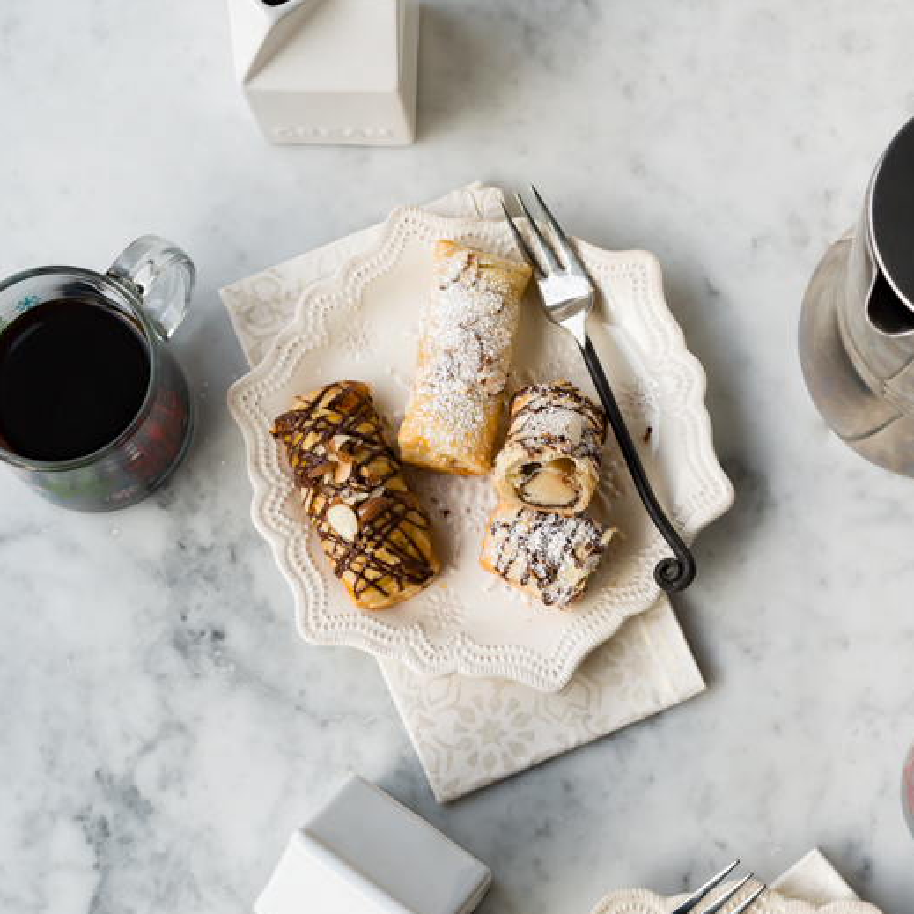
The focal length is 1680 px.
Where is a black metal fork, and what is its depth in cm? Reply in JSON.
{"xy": [571, 316], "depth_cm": 72.6}
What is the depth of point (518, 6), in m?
0.757
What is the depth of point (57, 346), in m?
0.702
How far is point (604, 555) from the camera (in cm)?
70.5
